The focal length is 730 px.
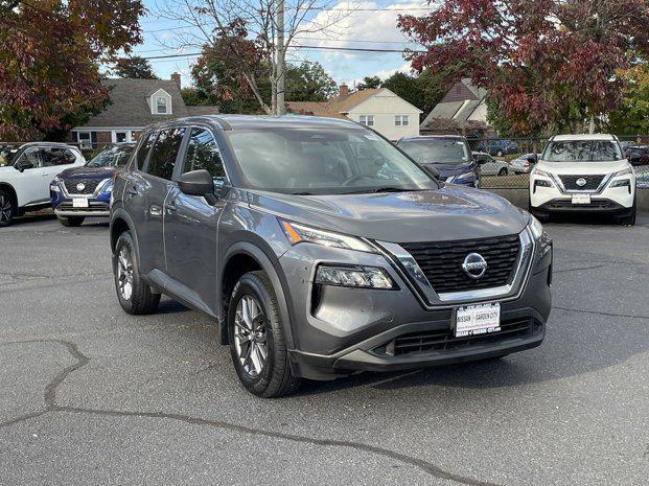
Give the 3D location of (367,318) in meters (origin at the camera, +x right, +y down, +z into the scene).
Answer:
(0.23, 0.41, 3.95)

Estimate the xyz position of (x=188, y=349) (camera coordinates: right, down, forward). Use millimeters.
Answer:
(-1068, 838, 5720)

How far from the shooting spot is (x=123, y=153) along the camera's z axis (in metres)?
15.9

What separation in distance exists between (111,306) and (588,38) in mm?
13317

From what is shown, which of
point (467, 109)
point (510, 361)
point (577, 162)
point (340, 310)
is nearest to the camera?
point (340, 310)

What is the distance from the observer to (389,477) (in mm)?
3492

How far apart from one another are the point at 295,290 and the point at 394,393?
1060 millimetres

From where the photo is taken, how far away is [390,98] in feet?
226

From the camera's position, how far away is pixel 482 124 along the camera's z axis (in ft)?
215

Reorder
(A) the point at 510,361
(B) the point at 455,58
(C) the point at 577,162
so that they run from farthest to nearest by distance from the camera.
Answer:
(B) the point at 455,58 → (C) the point at 577,162 → (A) the point at 510,361

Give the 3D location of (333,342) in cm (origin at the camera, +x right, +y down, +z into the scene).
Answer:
(5, 55, 399)

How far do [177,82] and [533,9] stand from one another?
52405 millimetres

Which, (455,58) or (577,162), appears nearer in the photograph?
(577,162)

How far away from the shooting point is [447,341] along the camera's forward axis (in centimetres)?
411

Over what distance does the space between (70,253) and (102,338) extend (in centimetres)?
560

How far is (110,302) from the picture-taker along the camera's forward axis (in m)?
7.54

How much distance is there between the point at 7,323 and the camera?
6728 millimetres

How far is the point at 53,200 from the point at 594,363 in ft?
41.1

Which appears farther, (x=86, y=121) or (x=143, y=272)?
(x=86, y=121)

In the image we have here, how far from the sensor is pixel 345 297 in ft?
13.0

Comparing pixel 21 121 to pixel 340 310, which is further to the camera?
pixel 21 121

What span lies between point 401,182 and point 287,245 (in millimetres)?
1531

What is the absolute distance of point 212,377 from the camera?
502 centimetres
